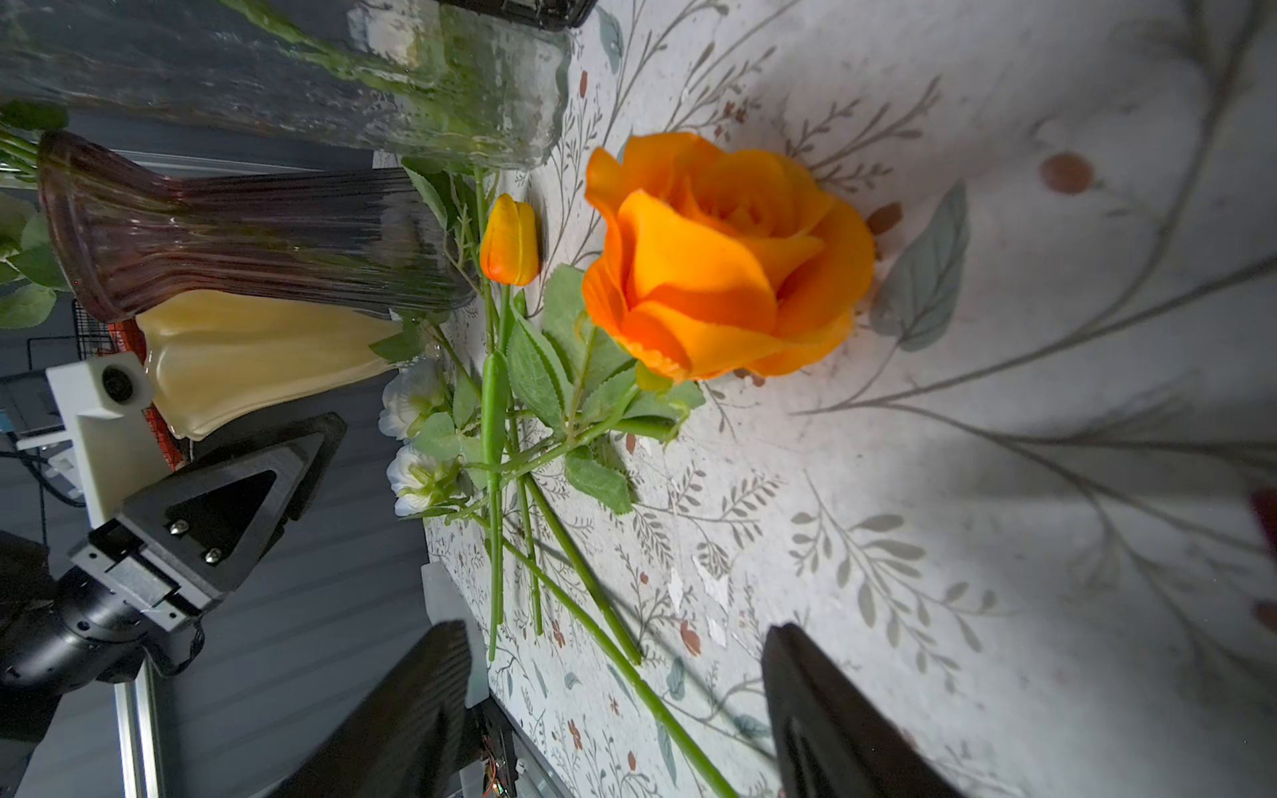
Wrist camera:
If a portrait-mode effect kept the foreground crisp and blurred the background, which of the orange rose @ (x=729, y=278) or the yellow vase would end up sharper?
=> The orange rose.
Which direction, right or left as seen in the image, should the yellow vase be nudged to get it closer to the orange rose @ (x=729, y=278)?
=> Right.
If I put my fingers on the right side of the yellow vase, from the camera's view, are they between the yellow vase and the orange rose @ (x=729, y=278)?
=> Yes.
